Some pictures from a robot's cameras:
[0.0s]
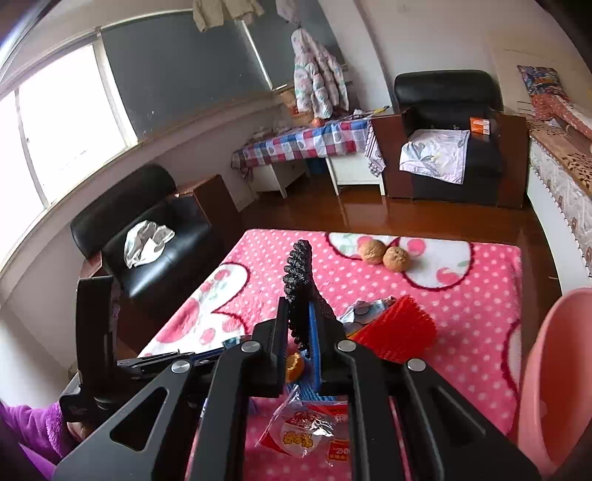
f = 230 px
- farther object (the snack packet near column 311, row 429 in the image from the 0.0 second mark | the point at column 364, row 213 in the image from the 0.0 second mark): the point at column 364, row 213 in the image from the 0.0 second mark
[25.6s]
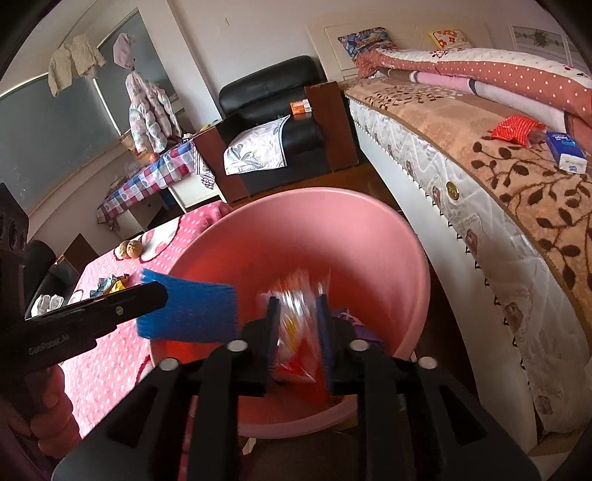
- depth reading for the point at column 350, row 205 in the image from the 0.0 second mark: 5 feet
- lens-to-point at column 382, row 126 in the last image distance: 2 feet
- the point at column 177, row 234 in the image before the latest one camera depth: 4 feet
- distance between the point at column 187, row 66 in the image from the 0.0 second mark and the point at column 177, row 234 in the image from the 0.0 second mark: 5 feet
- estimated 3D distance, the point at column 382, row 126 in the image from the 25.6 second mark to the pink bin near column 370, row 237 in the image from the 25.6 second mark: 2 feet
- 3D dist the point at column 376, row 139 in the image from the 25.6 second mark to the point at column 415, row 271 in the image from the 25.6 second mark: 3 feet
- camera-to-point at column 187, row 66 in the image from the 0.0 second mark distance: 4 feet
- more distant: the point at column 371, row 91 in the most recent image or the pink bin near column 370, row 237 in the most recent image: the point at column 371, row 91 in the most recent image
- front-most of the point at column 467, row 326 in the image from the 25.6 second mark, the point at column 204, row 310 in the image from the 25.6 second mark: the point at column 204, row 310 in the image from the 25.6 second mark
